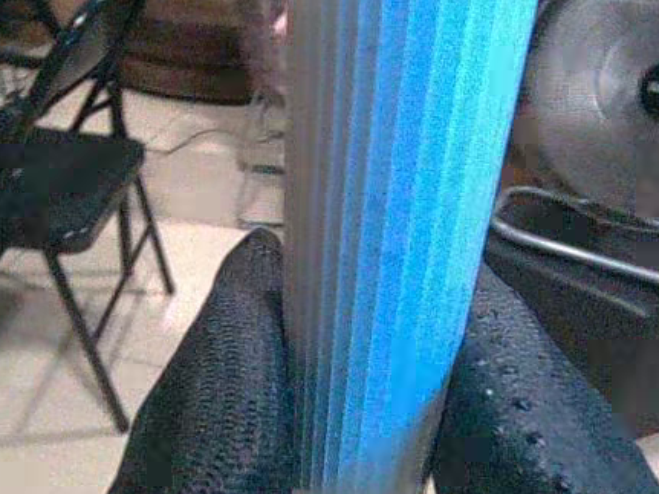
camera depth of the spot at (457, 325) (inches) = 3
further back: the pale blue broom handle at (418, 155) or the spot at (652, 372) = spot at (652, 372)
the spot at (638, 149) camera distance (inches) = 36
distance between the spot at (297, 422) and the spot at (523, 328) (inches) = 1
